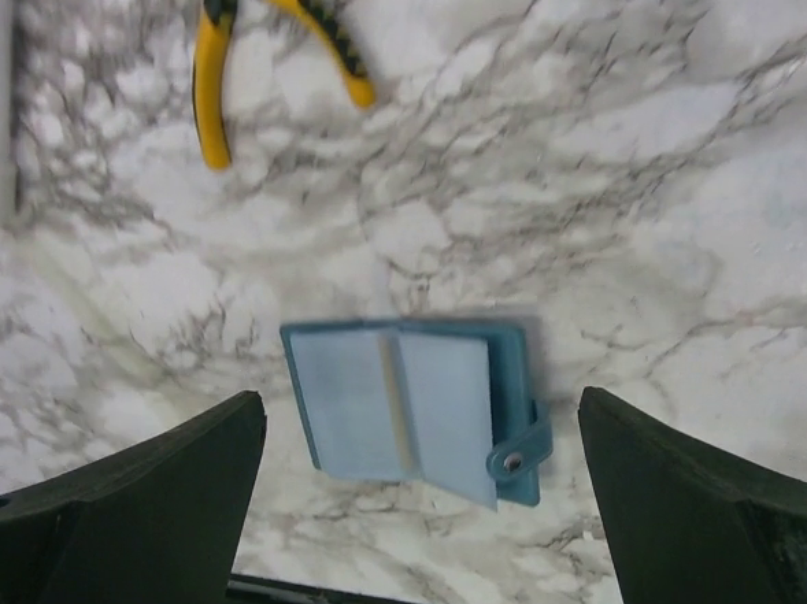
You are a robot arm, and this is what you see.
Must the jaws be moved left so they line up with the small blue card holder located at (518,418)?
No

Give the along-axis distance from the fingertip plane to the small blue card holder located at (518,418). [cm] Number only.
6.3

